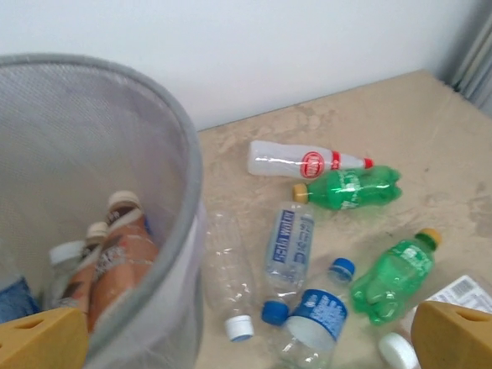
Which side of the blue-labelled bottle at column 4, row 304 do I nudge, left or right, so it ends up closer to the middle of the image? Answer: left
A tray lid slides in from the camera's right side. Which is hidden first: the blue-labelled bottle at column 4, row 304 or the yellow cap at column 300, row 193? Answer: the yellow cap
In pixel coordinates with the origin at the top-left and y increasing downward, which has the larger y value: the yellow cap at column 300, row 193 or the white cap at column 239, row 327? Answer: the white cap
